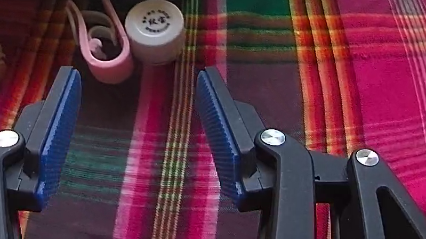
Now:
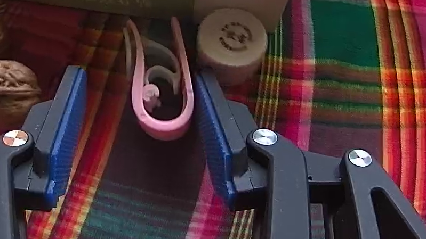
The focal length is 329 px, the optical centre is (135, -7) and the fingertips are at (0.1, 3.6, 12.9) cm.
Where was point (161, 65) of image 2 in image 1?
[99, 25]
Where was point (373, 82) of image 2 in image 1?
[285, 27]
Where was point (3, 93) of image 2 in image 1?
out of view
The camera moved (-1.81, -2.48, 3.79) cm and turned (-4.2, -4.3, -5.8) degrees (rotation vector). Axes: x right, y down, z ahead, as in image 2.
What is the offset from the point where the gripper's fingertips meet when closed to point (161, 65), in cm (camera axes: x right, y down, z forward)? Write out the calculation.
In image 1: (99, 25)
Lens distortion: small
Without the rotation = (99, 25) rotated by (4.2, 4.3, 5.8) degrees = (122, -2)
Shift in y = -2 - 65 = -67 px
Pixels from centre = -2 - (-7) = 5 px
Depth = (focal length × move down - pixels from centre × move ahead) / shift = (329 × (-2.48) - 5 × 3.79) / (-67) = (-815.92 - 18.95) / (-67) = -834.87 / (-67) = 12.5 cm
Right of the camera = (x - centre x) × depth / focal length = (161 - 135) × 12.5 / 329 = 1.0 cm
Down from the camera = (y - centre y) × depth / focal length = (65 - (-7)) × 12.5 / 329 = 2.7 cm
From the fingertips = (right, down, depth) - fingertips = (1.0, 2.7, 12.5) - (0.1, 3.6, 12.9) = (0.9, -0.9, -0.4) cm
Between the fingers? yes
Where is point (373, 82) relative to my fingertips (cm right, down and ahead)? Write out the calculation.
In image 1: (285, 27)
Lens distortion: too large to triangulate
Estimated depth ≈ 11.4 cm
Right of the camera ≈ 10.6 cm
Down from the camera ≈ 4.0 cm
From the fingertips = (right, down, depth) - fingertips = (10.6, 4.0, 11.4) - (0.1, 3.6, 12.9) = (10.5, 0.4, -1.5) cm
Between the fingers? no
